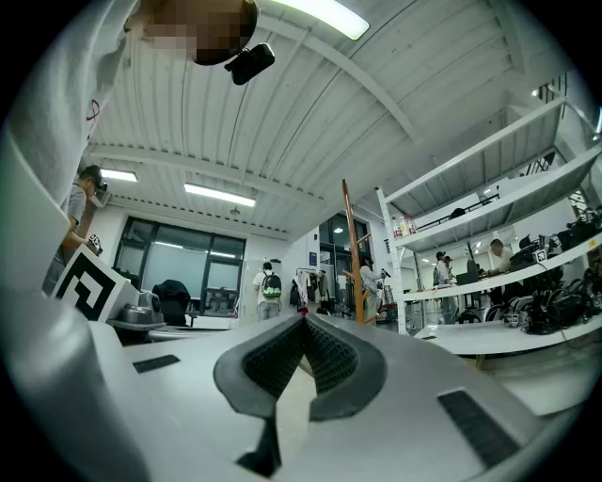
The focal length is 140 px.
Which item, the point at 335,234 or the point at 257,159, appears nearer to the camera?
the point at 257,159

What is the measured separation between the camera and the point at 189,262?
10.015 ft

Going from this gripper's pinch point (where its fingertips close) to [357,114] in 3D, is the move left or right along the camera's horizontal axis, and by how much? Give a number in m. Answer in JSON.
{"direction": "right", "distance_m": 0.627}

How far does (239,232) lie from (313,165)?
2660 millimetres

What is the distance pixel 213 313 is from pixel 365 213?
7.69 m

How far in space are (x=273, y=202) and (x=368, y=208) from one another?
215.88 inches

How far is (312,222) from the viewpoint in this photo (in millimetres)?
3224

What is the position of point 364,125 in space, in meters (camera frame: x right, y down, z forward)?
(0.738, -1.422, 1.361)

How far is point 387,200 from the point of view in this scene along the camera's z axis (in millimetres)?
1145

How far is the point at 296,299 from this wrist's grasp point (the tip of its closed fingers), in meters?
3.89

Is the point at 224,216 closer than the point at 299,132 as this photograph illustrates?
No

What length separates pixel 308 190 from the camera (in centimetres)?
255.7

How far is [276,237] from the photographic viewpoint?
4102 mm

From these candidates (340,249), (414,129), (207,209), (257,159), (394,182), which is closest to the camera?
(414,129)

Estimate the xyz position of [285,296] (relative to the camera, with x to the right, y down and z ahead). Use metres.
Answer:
(-0.514, 1.498, 3.764)

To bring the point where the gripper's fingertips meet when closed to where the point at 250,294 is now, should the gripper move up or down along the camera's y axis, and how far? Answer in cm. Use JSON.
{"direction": "down", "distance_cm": 113.1}

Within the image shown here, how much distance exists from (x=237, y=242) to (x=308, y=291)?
8.016 ft

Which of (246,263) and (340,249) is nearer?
(246,263)

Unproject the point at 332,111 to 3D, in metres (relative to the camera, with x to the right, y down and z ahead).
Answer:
(0.320, -1.468, 1.240)

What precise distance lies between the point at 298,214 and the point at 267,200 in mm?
828

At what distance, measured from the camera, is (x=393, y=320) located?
9.538ft

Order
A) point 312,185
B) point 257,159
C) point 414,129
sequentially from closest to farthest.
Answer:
point 414,129 → point 257,159 → point 312,185

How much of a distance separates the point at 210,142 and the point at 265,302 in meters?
2.78

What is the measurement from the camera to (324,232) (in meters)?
5.79

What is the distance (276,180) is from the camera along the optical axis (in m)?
2.28

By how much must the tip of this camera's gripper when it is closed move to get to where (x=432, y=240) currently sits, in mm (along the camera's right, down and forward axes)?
(1057, -66, 819)

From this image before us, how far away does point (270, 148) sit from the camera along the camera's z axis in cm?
170.9
